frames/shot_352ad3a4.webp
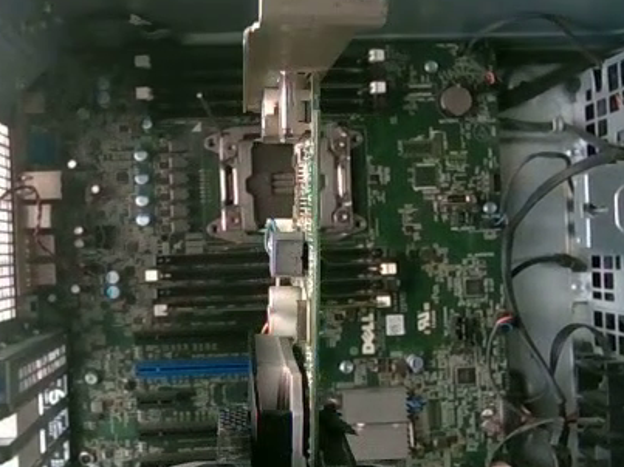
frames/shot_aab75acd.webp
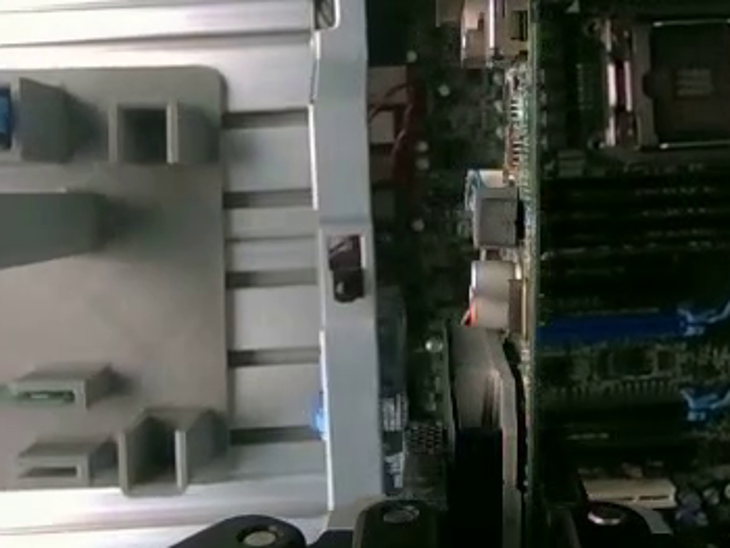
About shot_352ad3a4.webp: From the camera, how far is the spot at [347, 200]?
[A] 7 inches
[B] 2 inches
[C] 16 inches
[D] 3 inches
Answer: [C]
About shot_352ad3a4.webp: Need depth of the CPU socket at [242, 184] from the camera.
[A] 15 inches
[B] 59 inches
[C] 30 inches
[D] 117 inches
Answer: [A]
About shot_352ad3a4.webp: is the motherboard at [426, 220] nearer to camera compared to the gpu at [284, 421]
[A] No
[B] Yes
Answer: [A]
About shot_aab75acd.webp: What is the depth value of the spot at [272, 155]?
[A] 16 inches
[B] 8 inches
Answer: [A]
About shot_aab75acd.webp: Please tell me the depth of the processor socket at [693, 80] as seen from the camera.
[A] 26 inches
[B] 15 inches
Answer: [B]
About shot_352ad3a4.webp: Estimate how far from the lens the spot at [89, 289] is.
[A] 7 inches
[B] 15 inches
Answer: [B]
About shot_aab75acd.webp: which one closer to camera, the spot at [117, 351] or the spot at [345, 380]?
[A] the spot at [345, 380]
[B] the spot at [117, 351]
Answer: [A]
